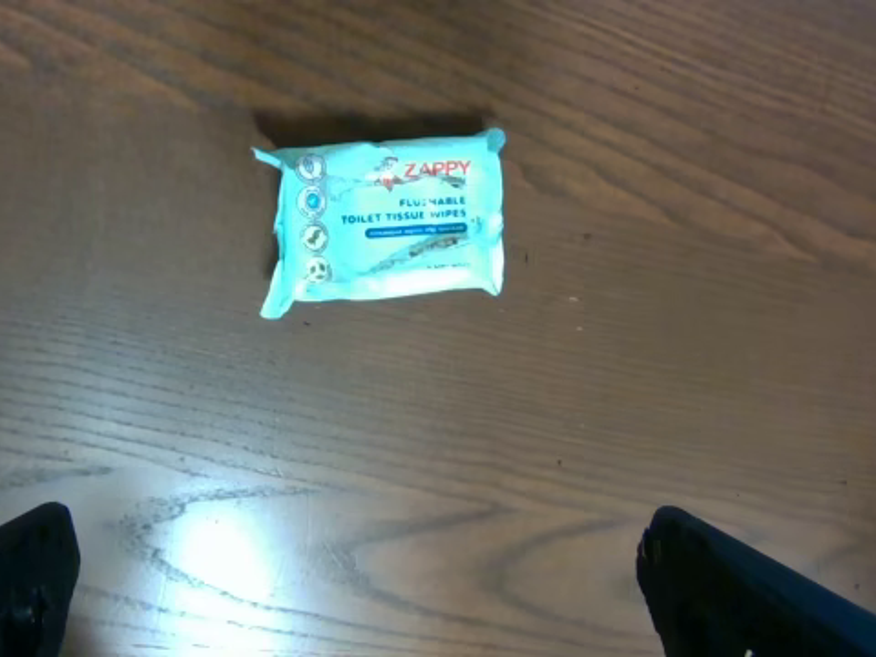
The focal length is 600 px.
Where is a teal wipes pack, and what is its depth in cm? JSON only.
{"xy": [384, 218], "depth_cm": 27.3}
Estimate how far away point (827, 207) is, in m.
0.363
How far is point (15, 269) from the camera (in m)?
0.273
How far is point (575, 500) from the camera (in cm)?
36.1
